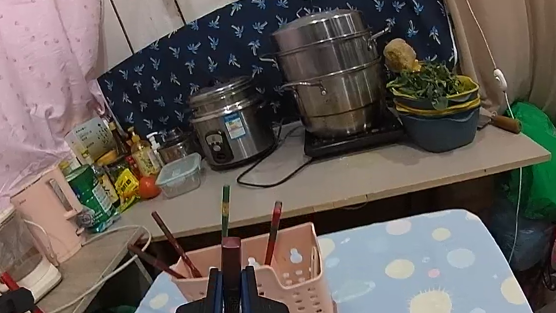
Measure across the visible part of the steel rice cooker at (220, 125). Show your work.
Actual size ≈ 22.9 cm
Edge pixels: (197, 135), (264, 108)
Size in pixels = √((264 − 197)² + (135 − 108)²) = 72 px
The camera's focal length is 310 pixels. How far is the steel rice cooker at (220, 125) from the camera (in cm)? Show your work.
Depth = focal length × actual size / size in pixels = 310 × 22.9 / 72 = 98.6 cm
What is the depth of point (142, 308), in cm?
59.0
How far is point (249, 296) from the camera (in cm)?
10.0
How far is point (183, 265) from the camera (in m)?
0.414
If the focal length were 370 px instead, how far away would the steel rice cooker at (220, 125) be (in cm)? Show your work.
Depth = focal length × actual size / size in pixels = 370 × 22.9 / 72 = 117.7 cm
